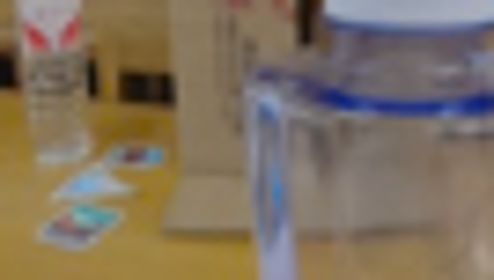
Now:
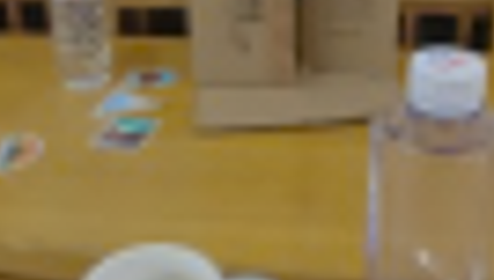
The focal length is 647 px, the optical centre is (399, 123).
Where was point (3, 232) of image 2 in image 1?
out of view
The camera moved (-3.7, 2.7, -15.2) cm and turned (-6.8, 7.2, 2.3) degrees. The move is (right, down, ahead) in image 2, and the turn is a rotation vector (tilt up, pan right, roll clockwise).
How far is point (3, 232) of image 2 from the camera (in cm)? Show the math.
In image 1: out of view, so can't triangulate
Estimated depth ~ 42.0 cm
